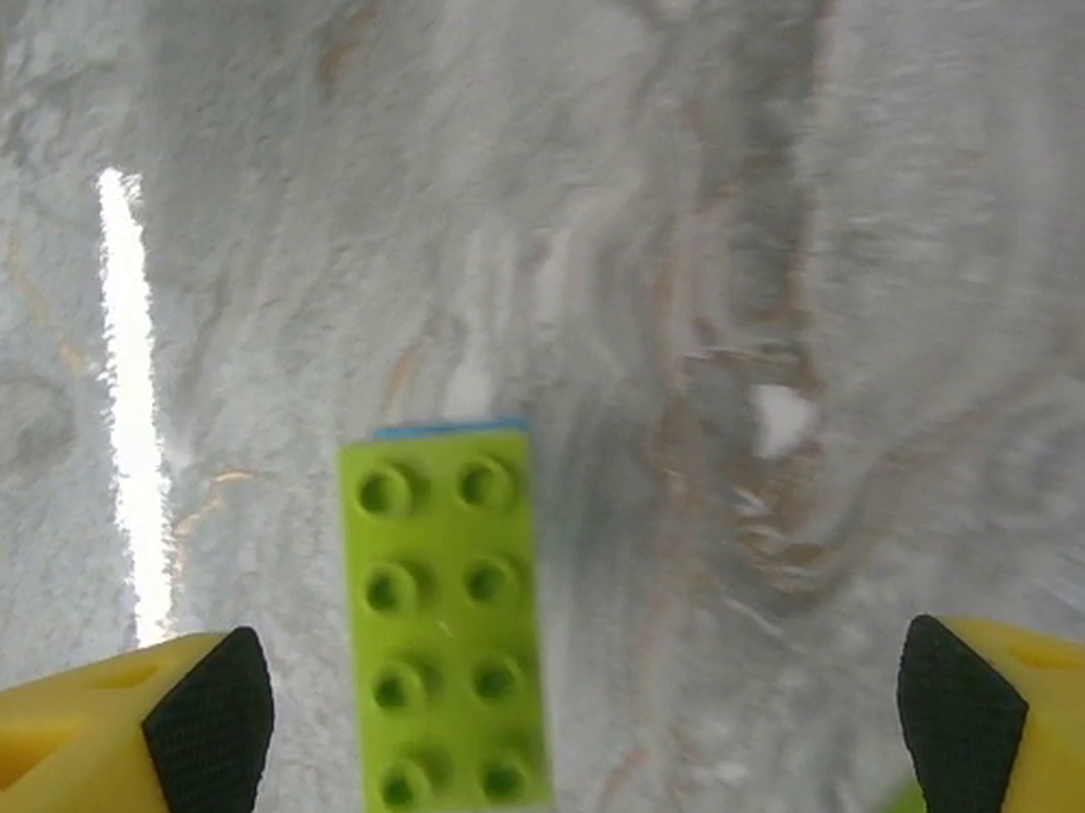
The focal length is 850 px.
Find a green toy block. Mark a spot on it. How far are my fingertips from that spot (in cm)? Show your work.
Where the fingertips would meet: pixel (582, 663), depth ≈ 9.3 cm
Green toy block: pixel (444, 692), depth ≈ 13.9 cm
Forward = object depth - fingertip depth = 13.9 - 9.3 = 4.6 cm
Right of the fingertips ≈ -2.2 cm
Down from the fingertips ≈ 2.2 cm
Straight-line distance = √(forward² + right² + down²) = √(4.6² + (-2.2)² + 2.2²) = 5.6 cm
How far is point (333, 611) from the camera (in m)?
0.24
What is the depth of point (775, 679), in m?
0.25
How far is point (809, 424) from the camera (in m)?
0.25
